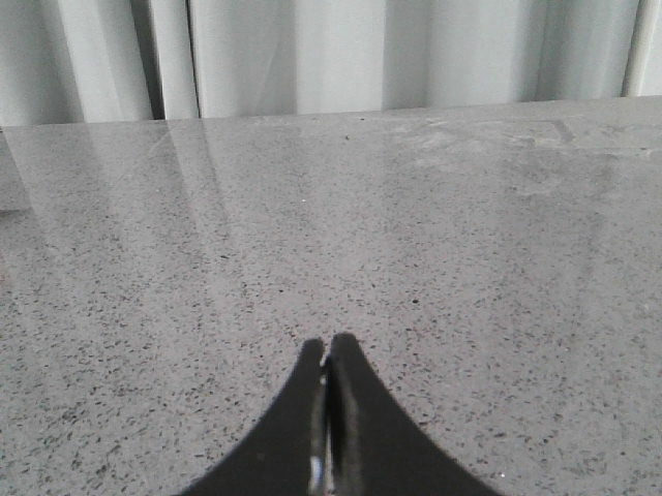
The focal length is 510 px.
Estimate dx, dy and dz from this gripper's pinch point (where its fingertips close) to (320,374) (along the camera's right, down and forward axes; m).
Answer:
(-0.004, -0.007, -0.023)

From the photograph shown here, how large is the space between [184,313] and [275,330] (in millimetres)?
53

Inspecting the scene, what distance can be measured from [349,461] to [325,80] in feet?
1.990

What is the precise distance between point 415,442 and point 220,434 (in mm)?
146

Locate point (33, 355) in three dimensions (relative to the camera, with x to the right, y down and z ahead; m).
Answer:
(-0.141, 0.058, 0.248)

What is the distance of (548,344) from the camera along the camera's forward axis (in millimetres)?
236

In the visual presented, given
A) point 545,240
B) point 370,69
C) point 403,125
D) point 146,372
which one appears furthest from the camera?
point 370,69

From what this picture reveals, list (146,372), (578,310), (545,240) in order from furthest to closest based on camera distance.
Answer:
1. (545,240)
2. (578,310)
3. (146,372)

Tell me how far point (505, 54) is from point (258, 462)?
64.3 cm

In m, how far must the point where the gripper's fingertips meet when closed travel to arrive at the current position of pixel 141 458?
0.116

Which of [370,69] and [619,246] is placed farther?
[370,69]

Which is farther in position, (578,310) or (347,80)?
(347,80)

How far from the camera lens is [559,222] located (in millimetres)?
344

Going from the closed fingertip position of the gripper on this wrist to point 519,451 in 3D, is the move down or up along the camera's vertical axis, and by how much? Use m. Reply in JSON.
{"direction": "down", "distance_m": 0.046}

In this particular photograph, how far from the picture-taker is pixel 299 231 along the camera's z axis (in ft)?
1.153

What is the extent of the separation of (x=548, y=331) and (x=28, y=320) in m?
0.266

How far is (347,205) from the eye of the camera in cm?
38.9

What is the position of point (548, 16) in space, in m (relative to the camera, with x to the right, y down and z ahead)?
(0.265, -0.264, 0.616)

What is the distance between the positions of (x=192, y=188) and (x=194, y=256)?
125mm

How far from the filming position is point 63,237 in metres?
0.363

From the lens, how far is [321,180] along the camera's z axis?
439mm

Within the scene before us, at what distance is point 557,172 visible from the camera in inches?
16.72

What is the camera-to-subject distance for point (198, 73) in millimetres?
621

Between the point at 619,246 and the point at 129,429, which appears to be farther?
the point at 619,246

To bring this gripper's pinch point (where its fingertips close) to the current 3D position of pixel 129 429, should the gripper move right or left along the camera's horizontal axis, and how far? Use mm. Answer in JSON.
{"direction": "left", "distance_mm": 82}

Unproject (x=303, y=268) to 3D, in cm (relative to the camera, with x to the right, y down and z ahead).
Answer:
(-1.4, 1.9, 30.7)

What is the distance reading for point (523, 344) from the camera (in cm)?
23.7
